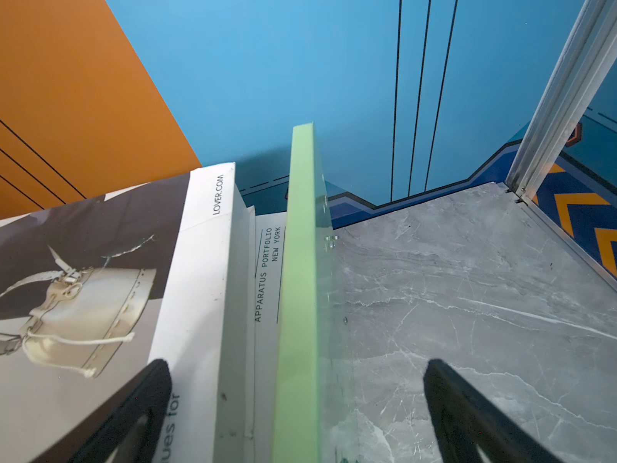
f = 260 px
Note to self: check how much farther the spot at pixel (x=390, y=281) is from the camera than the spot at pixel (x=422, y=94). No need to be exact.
69mm

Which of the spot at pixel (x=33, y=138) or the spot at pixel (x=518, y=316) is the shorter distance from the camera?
the spot at pixel (x=33, y=138)

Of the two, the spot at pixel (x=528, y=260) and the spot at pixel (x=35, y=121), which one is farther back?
the spot at pixel (x=528, y=260)

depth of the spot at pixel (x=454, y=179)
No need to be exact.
554mm

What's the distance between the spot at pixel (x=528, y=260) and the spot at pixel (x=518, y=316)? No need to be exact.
102mm

